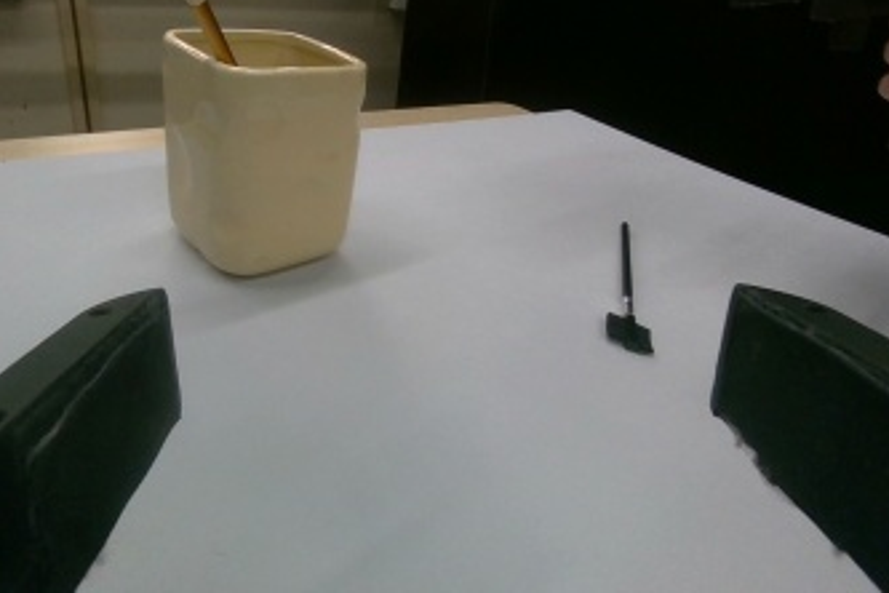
Is a small rightward camera yaw a good way to centre the cream square cup?
no
Would a gripper starting at the left edge of the image have less or more risk of hitting the cream square cup than one at the right edge?
more
